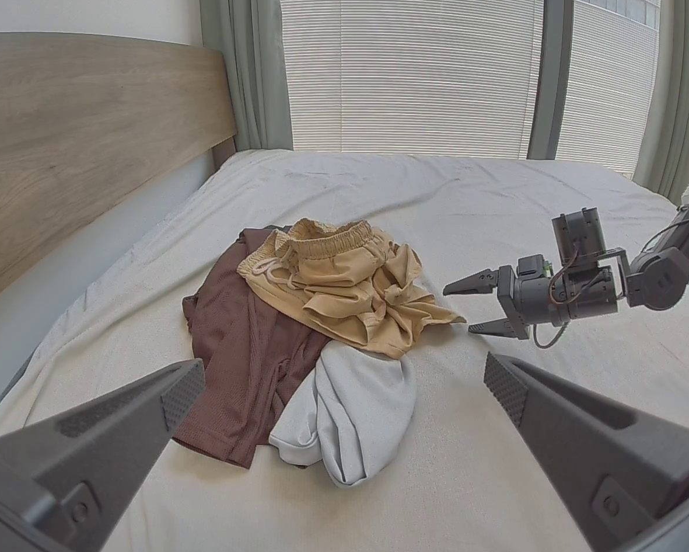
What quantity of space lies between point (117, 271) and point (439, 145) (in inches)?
56.67

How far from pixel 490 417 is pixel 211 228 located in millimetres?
674

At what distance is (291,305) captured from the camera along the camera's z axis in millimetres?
422

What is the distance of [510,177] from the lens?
3.450 feet

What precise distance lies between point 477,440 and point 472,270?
0.340 meters

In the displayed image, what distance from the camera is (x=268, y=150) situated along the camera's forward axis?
4.154 feet

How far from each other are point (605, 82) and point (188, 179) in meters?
2.122

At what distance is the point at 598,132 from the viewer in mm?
1265

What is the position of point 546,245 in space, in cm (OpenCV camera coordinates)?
(48.2, -5.4, 64.2)

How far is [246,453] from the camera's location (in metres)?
0.288

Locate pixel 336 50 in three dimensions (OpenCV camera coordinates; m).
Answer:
(-0.032, -1.022, 1.138)

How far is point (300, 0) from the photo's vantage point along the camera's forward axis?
3.279 feet

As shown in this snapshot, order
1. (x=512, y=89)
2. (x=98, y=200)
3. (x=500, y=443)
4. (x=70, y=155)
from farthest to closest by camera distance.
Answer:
(x=512, y=89)
(x=98, y=200)
(x=70, y=155)
(x=500, y=443)

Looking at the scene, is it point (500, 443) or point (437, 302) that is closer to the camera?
point (500, 443)

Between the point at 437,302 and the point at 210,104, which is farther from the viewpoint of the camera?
the point at 210,104

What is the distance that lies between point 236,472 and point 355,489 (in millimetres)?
120

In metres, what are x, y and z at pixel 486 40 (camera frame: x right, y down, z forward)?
(0.715, -1.109, 1.104)

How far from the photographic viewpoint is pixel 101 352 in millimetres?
374

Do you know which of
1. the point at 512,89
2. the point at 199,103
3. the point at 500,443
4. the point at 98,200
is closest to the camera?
the point at 500,443

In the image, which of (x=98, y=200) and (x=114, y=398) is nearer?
(x=114, y=398)

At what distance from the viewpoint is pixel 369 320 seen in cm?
40.3

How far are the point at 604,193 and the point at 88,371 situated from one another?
61.23 inches

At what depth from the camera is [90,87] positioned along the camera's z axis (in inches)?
16.99
